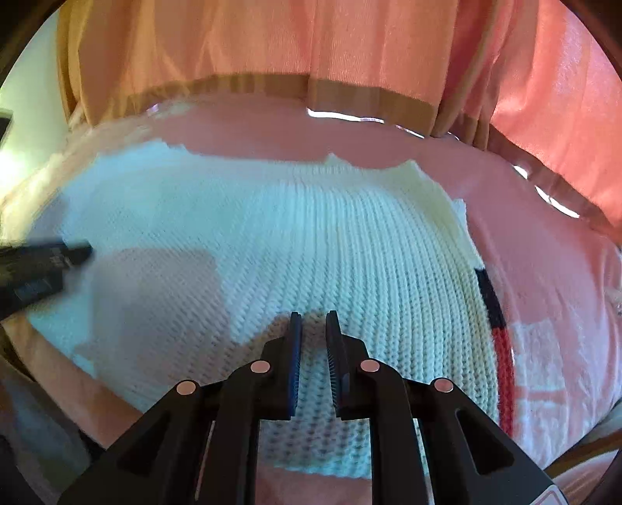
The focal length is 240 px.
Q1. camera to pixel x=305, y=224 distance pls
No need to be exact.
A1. Roughly 173mm from the viewpoint.

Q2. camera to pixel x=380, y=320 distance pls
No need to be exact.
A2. Roughly 126mm from the viewpoint.

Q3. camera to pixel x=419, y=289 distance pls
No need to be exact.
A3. Roughly 138mm from the viewpoint.

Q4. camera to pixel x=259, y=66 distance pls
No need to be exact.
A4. Roughly 373mm from the viewpoint.

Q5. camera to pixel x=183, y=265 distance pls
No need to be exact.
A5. Roughly 147mm from the viewpoint.

